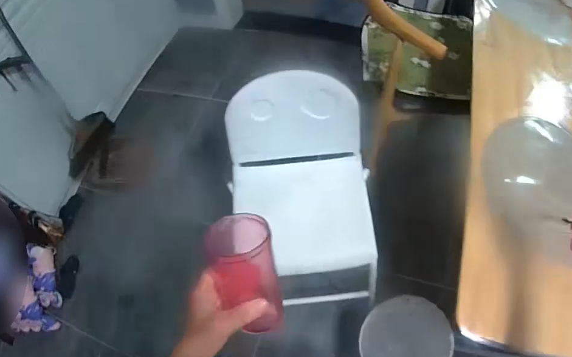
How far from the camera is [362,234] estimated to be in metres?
0.815

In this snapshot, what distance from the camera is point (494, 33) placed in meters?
0.832

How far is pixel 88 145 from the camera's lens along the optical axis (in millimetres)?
1389

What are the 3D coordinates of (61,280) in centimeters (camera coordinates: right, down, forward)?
(-94.9, 38.2, 132.1)

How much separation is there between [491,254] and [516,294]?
0.291 ft

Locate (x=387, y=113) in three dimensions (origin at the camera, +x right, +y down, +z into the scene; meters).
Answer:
(0.301, -0.202, 1.102)

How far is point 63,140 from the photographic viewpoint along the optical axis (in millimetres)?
1246

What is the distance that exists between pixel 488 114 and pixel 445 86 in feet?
1.575

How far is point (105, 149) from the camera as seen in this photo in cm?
152.4

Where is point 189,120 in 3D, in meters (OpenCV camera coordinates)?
(-0.437, -0.269, 1.649)

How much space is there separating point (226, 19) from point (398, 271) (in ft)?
4.783

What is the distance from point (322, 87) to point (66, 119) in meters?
0.997

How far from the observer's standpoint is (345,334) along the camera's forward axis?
112.8 centimetres

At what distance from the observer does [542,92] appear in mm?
732

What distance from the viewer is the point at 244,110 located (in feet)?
2.578

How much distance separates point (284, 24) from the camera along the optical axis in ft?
6.118
